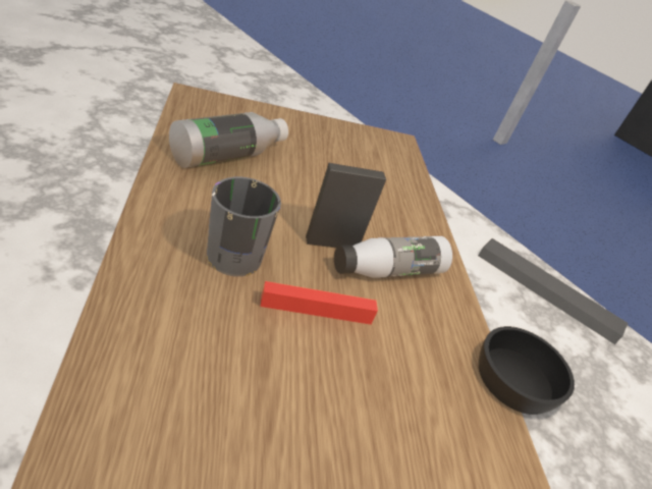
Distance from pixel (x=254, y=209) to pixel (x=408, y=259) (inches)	7
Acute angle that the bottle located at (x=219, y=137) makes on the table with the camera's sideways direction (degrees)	40
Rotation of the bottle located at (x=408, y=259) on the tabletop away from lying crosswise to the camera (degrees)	21
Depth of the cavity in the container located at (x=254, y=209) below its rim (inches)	3
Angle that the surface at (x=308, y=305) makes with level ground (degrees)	89
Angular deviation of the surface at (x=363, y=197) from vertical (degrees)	0
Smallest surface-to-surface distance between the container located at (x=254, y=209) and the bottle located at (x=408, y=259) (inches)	3
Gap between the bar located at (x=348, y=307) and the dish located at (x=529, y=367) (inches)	4
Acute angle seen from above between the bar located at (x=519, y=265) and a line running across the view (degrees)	38
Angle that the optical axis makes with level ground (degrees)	37
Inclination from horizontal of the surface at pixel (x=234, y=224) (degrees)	87
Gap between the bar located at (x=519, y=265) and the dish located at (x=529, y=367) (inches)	4
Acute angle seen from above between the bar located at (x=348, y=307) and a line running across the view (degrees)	2
